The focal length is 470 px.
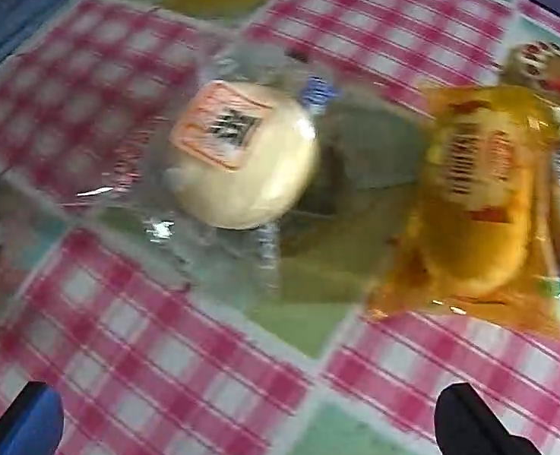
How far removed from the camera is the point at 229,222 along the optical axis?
16.5cm

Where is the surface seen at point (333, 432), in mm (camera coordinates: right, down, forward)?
(20, 73, 156)

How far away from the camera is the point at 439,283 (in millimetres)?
150

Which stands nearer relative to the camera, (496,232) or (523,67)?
(496,232)

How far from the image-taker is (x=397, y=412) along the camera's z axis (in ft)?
0.518

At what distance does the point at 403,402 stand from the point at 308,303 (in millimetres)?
52

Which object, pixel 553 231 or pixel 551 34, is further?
pixel 551 34

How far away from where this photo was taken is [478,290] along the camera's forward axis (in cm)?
14.8

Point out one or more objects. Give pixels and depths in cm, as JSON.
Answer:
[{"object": "pale round bun", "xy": [241, 161], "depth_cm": 15.9}, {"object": "yellow-wrapped cake", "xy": [476, 206], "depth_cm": 14.4}]

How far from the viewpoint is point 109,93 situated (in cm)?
23.0

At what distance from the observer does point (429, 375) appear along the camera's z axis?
0.534 feet

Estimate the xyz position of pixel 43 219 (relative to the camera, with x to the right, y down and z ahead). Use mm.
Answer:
(-111, -5, 200)

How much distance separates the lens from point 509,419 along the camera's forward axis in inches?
6.01

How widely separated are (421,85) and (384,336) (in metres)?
0.127

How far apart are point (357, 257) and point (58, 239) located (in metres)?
0.132

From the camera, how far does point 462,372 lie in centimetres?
16.2

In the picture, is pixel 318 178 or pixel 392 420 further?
pixel 318 178

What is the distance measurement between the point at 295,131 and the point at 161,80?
102 millimetres
